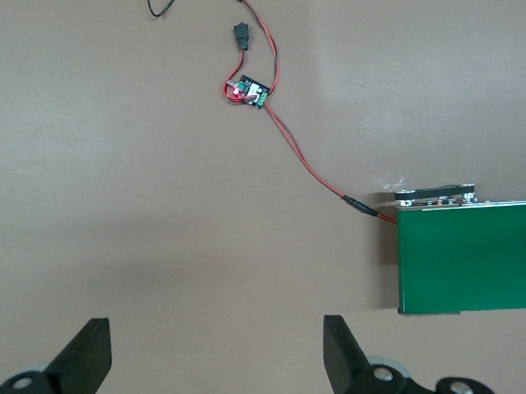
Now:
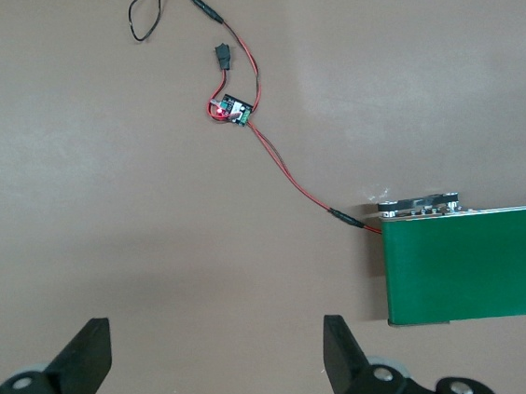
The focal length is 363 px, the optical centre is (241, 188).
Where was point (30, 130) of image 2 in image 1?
[41, 106]
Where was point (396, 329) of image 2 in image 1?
[406, 318]
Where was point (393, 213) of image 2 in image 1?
[409, 202]
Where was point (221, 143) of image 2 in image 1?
[236, 126]
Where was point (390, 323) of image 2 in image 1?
[400, 312]
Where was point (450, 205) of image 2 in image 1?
[467, 196]
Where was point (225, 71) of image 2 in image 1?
[243, 51]
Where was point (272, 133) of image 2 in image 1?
[289, 117]
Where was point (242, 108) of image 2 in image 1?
[259, 90]
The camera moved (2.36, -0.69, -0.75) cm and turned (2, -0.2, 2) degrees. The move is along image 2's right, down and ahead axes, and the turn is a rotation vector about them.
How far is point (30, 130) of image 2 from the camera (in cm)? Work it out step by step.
Match in image 1: (41, 106)
Lens distortion: small
Corrected for the turn = (41, 106) rotated by (-2, 0.2, -2) degrees = (42, 126)
Disparity in x = 42 - 30 = 12 px
Pixels from centre = 42 - 241 = -199 px
Depth = (focal length * move right - pixels from centre * move ahead) / disparity = (363 * 2.36 - (-199) * (-0.75)) / 12 = (856.68 - 149.25) / 12 = 707.43 / 12 = 59.0 cm
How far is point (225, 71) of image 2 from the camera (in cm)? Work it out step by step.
Match in image 1: (243, 51)
Lens distortion: small
Corrected for the turn = (243, 51) rotated by (-2, 0.2, -2) degrees = (240, 65)
Disparity in x = 240 - 225 = 15 px
Pixels from centre = 240 - 241 = -1 px
Depth = (focal length * move right - pixels from centre * move ahead) / disparity = (363 * 2.36 - (-1) * (-0.75)) / 15 = (856.68 - 0.75) / 15 = 855.93 / 15 = 57.1 cm
